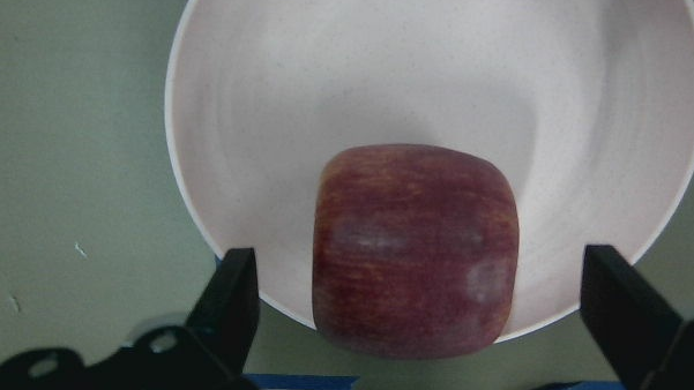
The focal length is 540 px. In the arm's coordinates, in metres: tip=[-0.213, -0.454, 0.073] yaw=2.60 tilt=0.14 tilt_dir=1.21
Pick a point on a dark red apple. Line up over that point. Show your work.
Dark red apple: at (417, 231)
Going straight down, the gripper lands at: (417, 261)
Error right in the picture ≈ 0.000 m
Error up in the picture ≈ 0.009 m
Picture right, in the arm's axes = (cos(yaw), sin(yaw)) = (cos(2.60), sin(2.60)) = (-0.857, 0.516)
Picture up, in the arm's axes = (-sin(yaw), cos(yaw)) = (-0.516, -0.857)
Move = error right * picture right + error up * picture up = 0.000 * (-0.857, 0.516) + 0.009 * (-0.516, -0.857) = (-0.005, -0.008) m
New position = tip + move = (-0.213, -0.454) + (-0.005, -0.008) = (-0.218, -0.462) m
Length of the move = sqrt((-0.005)^2 + (-0.008)^2) = 0.009 m
Lined up before moving (within 0.02 m)? 0.009 < 0.02, so yes
